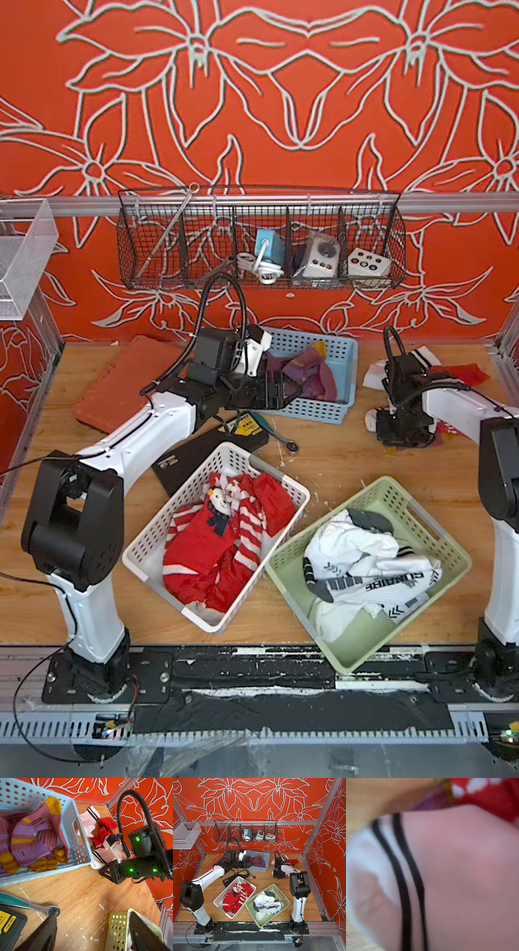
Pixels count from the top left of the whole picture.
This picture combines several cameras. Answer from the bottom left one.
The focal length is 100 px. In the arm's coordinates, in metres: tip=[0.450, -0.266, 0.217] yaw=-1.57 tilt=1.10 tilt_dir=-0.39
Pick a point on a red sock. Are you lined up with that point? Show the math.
Red sock: pixel (106, 826)
Spot straight below the gripper: (44, 917)
Gap right in the image ≈ 0.188 m
Gap up in the image ≈ 0.359 m
Image right, in the arm's axes = (cos(yaw), sin(yaw)) = (cos(-1.57), sin(-1.57)) = (0.001, -1.000)
Image up, in the arm's axes = (-sin(yaw), cos(yaw)) = (1.000, 0.001)
Move = gap right × image right + gap up × image up = 0.188 × (0.001, -1.000) + 0.359 × (1.000, 0.001) = (0.359, -0.188) m
New position = tip + move = (0.450, -0.266) + (0.359, -0.188) = (0.809, -0.454) m
Length of the move = √(0.359² + (-0.188)²) = 0.405 m
Lined up (within 0.02 m)? 0.405 ≥ 0.02, so no
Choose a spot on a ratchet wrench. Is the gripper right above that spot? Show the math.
Ratchet wrench: pixel (20, 902)
Spot straight below the gripper: (44, 917)
Gap right in the image ≈ -0.058 m
Gap up in the image ≈ 0.027 m
Image right, in the arm's axes = (cos(yaw), sin(yaw)) = (cos(-1.57), sin(-1.57)) = (0.001, -1.000)
Image up, in the arm's axes = (-sin(yaw), cos(yaw)) = (1.000, 0.001)
Move = gap right × image right + gap up × image up = -0.058 × (0.001, -1.000) + 0.027 × (1.000, 0.001) = (0.027, 0.058) m
New position = tip + move = (0.450, -0.266) + (0.027, 0.058) = (0.477, -0.208) m
Length of the move = √(0.027² + 0.058²) = 0.064 m
Lined up (within 0.02 m)? 0.064 ≥ 0.02, so no
